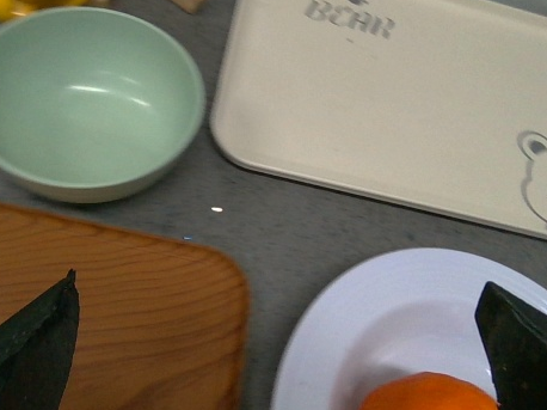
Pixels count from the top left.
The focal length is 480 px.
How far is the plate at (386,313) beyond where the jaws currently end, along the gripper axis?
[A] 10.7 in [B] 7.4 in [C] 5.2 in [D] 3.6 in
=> [C]
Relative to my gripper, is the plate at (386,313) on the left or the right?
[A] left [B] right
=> [B]
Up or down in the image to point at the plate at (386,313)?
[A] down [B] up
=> [A]
